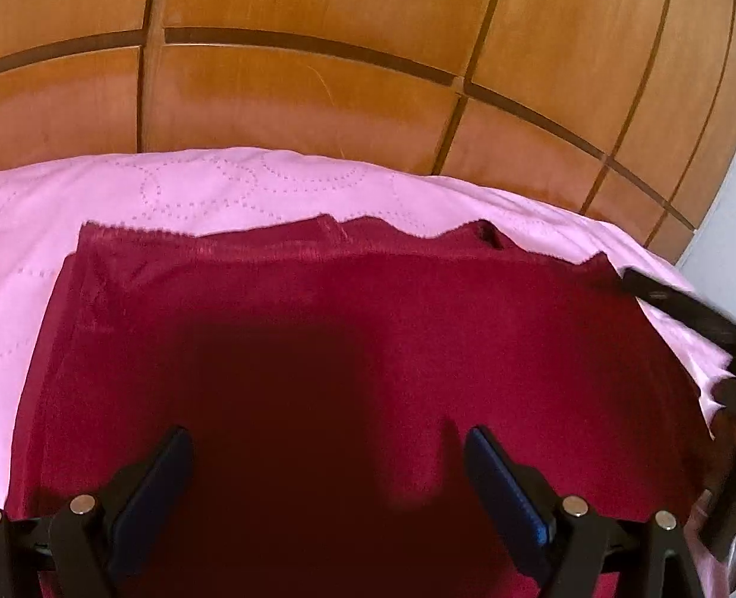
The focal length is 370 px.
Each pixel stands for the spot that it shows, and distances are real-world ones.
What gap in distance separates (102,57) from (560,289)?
494mm

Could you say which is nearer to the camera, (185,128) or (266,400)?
(266,400)

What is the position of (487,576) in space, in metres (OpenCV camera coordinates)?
(0.048, 0.099, 0.101)

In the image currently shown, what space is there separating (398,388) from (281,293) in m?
0.071

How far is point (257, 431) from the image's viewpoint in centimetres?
12.0

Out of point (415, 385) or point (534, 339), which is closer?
point (415, 385)

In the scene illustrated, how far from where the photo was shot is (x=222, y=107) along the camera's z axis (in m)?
0.360

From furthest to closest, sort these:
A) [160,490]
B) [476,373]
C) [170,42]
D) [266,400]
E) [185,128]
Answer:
[185,128]
[170,42]
[476,373]
[266,400]
[160,490]

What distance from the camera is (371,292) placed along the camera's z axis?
0.189 metres

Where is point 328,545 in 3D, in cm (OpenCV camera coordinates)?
(-1.1, 7.9, 9.8)

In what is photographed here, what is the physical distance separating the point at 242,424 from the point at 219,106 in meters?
0.382

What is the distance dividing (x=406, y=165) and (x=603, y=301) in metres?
0.333

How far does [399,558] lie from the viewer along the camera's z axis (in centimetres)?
10.0

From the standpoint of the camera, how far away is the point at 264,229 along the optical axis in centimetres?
22.1

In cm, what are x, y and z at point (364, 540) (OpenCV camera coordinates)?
(0.1, 7.9, 10.2)

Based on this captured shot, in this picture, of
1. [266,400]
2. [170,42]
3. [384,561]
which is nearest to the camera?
[384,561]

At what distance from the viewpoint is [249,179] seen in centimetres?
30.3

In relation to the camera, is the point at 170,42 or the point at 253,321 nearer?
the point at 253,321

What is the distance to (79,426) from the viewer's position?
95 mm

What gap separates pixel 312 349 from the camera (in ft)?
0.505

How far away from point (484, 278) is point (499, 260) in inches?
1.22

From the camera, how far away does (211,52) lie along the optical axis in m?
0.310

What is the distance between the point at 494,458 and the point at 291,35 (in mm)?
433
